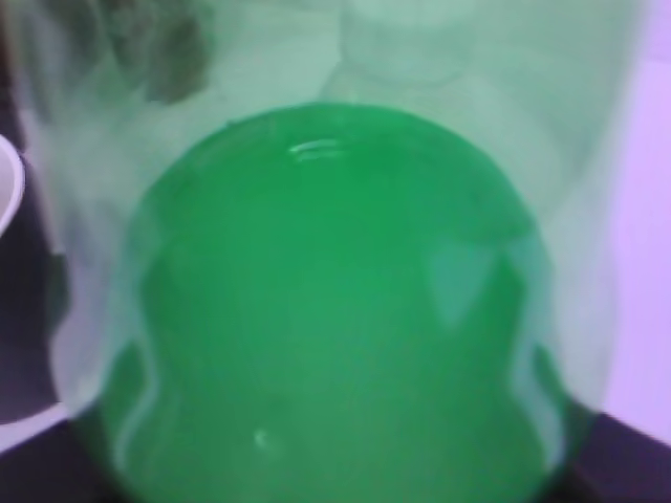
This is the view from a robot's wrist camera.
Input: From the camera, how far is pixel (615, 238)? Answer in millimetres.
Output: 205 mm
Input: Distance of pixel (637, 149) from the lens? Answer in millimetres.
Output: 233 mm
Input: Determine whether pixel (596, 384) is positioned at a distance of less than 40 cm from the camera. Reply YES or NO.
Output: YES
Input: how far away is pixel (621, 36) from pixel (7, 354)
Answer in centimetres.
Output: 31.6 cm
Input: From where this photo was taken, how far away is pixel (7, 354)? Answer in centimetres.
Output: 14.4 cm
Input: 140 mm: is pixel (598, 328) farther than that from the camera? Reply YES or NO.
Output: YES
